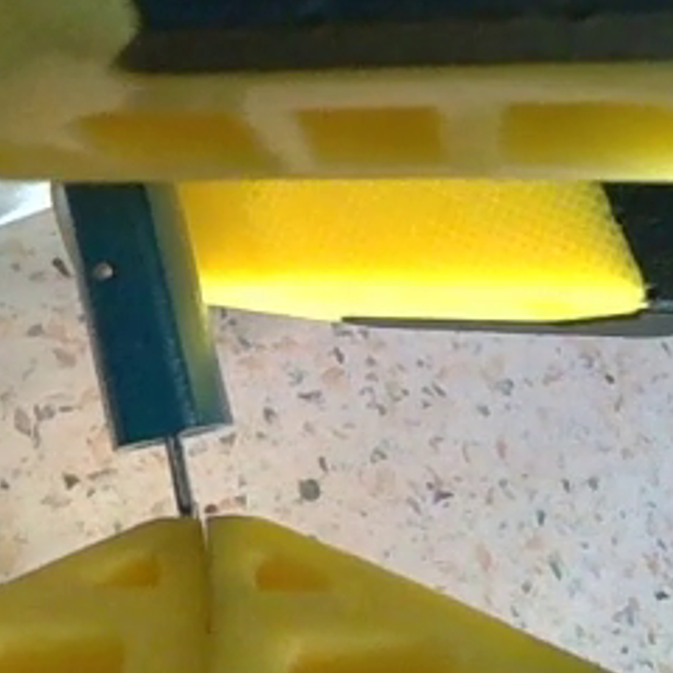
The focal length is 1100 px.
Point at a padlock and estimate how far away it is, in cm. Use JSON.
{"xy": [150, 335], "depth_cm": 9.7}
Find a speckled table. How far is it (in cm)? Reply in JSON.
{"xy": [646, 461], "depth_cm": 19.6}
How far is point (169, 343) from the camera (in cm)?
9.7
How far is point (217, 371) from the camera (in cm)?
9.9
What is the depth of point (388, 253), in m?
0.114
